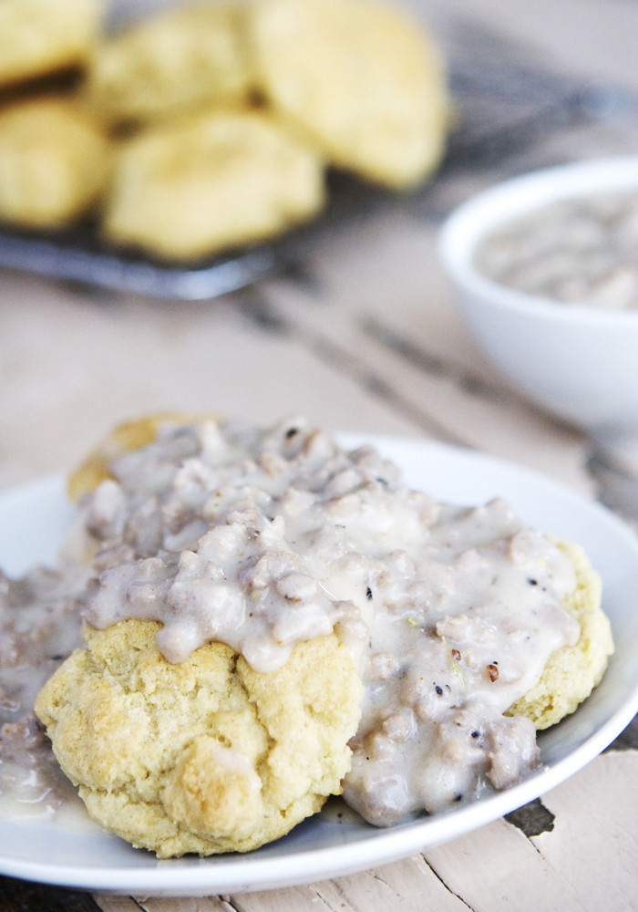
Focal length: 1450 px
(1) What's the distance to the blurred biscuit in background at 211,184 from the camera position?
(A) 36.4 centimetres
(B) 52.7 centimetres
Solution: (B) 52.7 centimetres
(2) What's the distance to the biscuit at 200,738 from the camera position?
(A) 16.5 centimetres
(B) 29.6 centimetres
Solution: (B) 29.6 centimetres
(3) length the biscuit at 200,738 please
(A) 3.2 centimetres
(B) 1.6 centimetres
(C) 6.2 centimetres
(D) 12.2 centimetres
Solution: (C) 6.2 centimetres
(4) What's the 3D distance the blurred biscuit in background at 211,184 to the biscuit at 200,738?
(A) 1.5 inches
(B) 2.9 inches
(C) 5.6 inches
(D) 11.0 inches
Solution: (D) 11.0 inches
